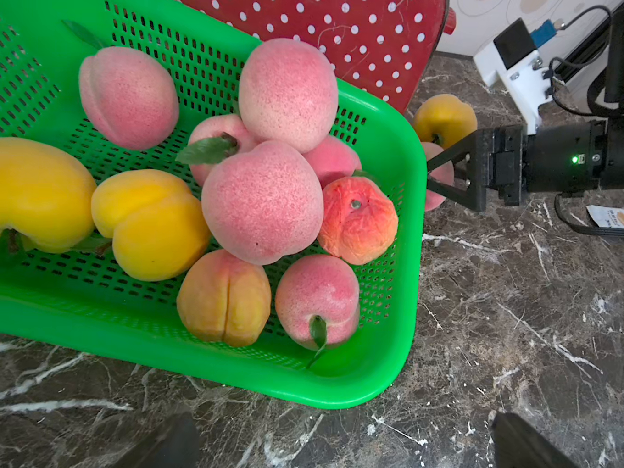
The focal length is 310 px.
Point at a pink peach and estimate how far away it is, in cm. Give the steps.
Pixel: (127, 86)
Opposite edges: (89, 119), (168, 75)
Apparent size = sqrt((168 - 89)^2 + (119 - 75)^2) = 90 px
Actual size: about 7.5 cm
Depth = focal length * actual size / apparent size = 310 * 7.5 / 90 = 25.8 cm
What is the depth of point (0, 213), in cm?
19.9
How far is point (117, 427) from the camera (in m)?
0.23
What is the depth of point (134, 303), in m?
0.26
